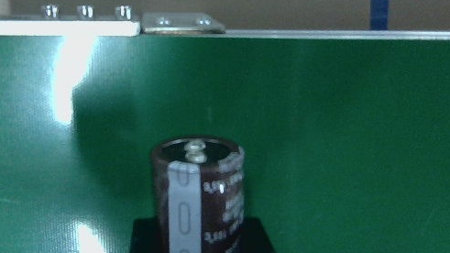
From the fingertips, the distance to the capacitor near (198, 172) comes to 0.044 metres.
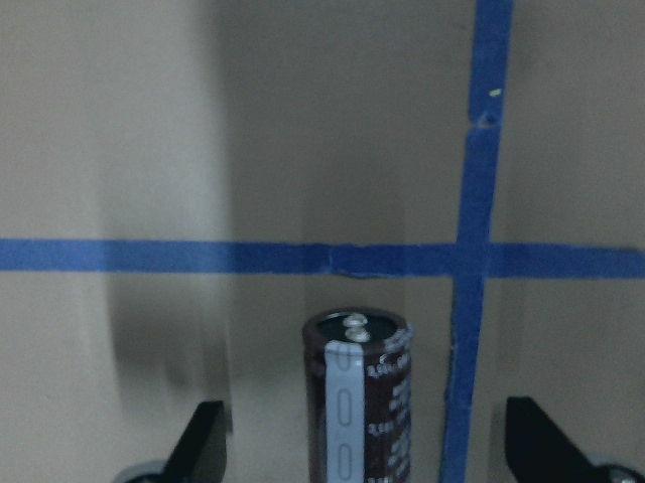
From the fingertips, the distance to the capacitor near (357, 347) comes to 0.042 metres.
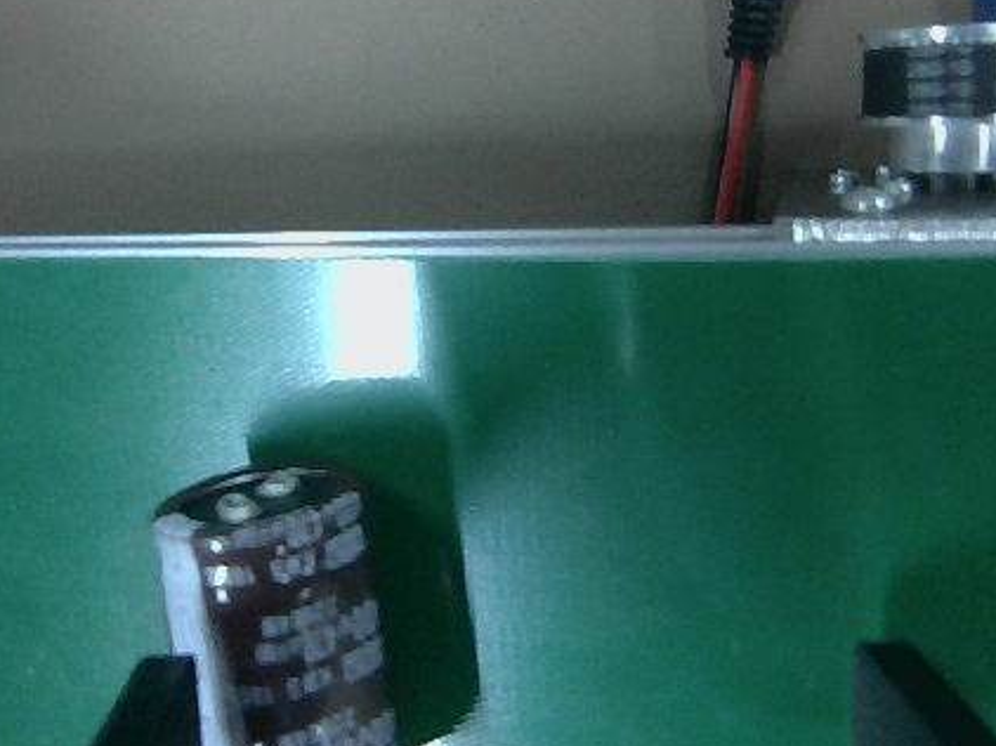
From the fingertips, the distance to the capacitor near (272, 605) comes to 0.037 metres.
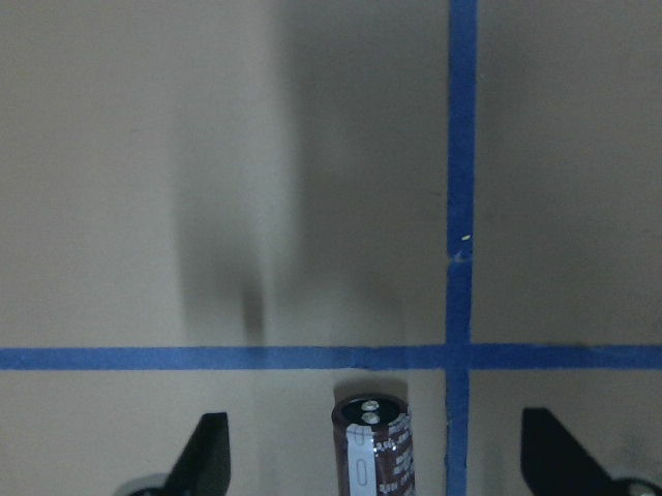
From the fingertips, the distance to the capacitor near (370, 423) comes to 0.023 metres.
